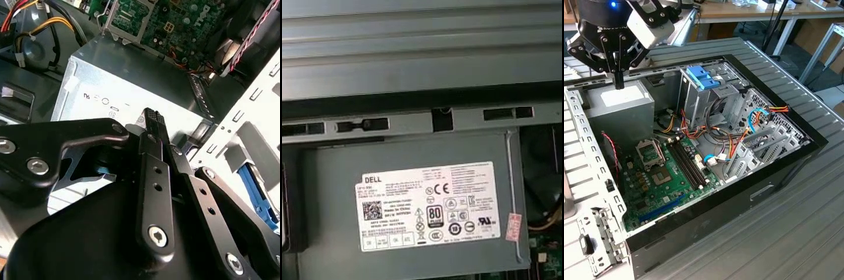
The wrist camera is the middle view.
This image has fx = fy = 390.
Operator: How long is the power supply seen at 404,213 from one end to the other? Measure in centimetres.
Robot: ~12.1cm
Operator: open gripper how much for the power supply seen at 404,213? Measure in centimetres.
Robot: ~7.7cm
